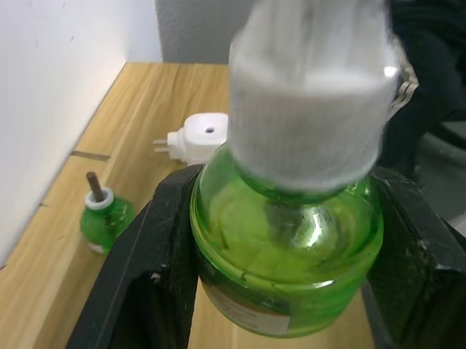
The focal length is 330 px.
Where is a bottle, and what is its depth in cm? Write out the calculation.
Location: (286, 257)
Endpoints: (192, 224), (367, 270)
Apparent size = sqrt((367 - 192)**2 + (270 - 224)**2) = 181 px
Physical size ~ 3.7 cm
Distance = focal length * physical size / apparent size = 330 * 3.7 / 181 = 6.7 cm
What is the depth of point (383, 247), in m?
0.072
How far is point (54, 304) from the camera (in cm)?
25.4
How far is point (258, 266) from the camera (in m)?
0.063
